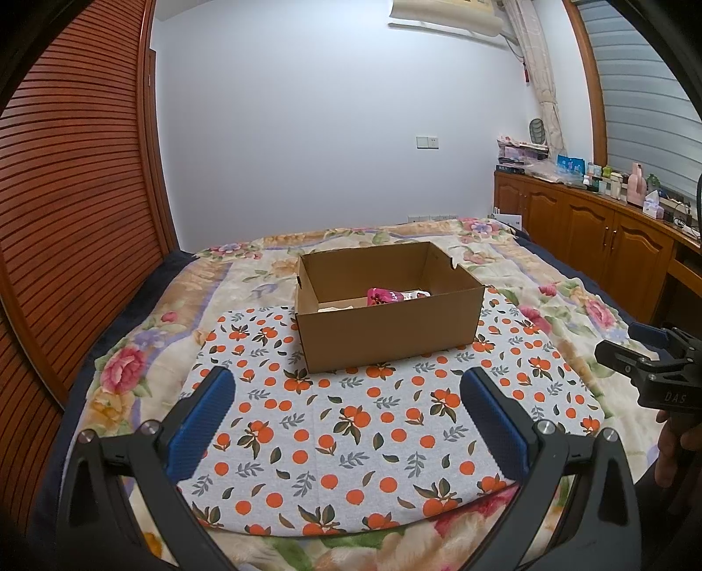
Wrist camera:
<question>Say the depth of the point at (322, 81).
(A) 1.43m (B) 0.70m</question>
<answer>(A)</answer>
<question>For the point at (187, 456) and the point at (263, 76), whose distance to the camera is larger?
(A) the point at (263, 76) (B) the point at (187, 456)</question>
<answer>(A)</answer>
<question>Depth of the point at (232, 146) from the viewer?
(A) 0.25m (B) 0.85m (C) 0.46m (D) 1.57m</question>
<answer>(D)</answer>
